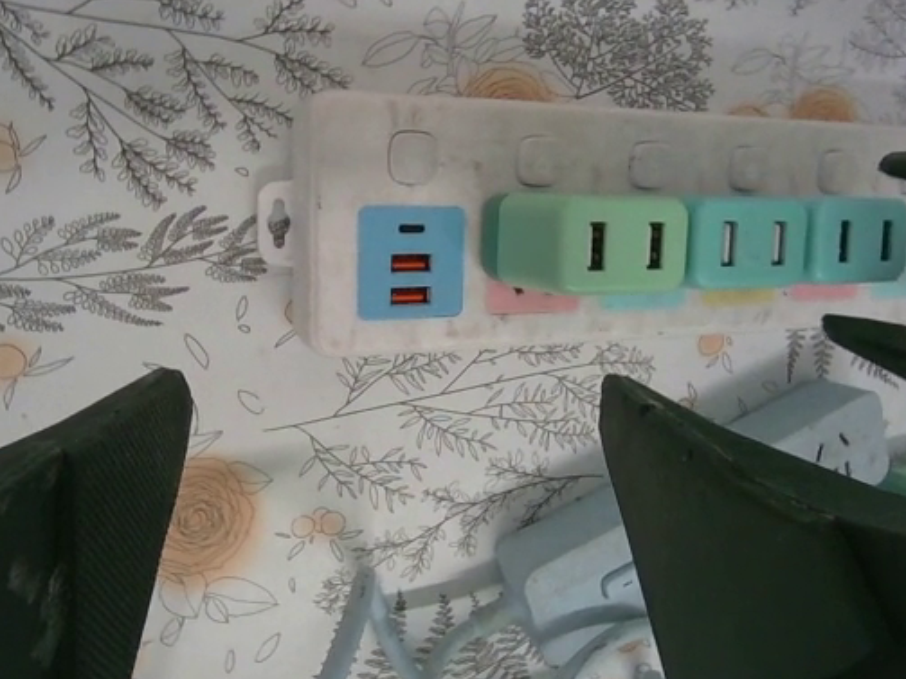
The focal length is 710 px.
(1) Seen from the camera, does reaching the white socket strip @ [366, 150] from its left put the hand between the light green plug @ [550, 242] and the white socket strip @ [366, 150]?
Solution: no
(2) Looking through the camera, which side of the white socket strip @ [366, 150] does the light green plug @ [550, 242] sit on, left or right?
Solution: right
